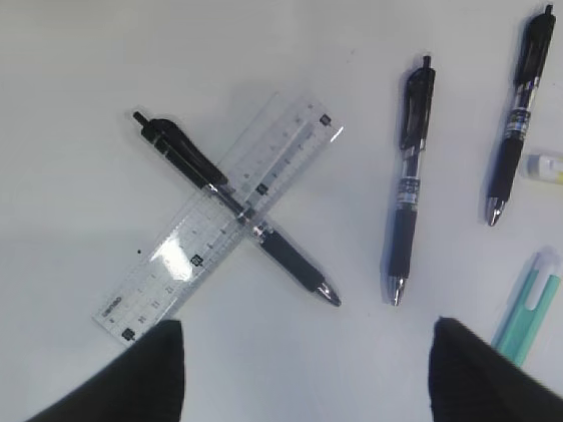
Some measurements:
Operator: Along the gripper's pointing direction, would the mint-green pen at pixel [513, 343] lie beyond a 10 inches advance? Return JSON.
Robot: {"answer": false}
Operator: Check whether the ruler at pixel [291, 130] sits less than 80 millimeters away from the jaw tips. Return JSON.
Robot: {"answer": false}
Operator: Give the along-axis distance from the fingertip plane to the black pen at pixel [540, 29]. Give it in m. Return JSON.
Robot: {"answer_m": 0.230}
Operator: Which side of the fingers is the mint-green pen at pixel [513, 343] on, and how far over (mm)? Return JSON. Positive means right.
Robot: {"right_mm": 119}
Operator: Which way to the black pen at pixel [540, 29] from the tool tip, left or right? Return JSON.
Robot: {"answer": "right"}
